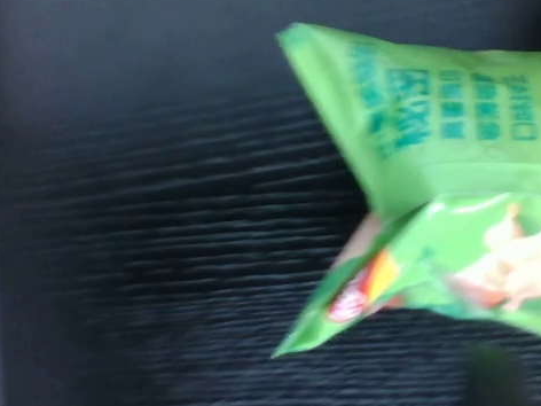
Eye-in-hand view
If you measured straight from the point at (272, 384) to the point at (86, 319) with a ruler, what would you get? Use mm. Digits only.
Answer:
83
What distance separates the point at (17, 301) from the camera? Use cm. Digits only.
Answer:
30.4
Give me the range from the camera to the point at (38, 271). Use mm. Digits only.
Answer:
304
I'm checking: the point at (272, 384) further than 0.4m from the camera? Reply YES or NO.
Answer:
NO
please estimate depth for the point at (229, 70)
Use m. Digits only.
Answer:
0.298
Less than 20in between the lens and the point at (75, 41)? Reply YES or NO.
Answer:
YES
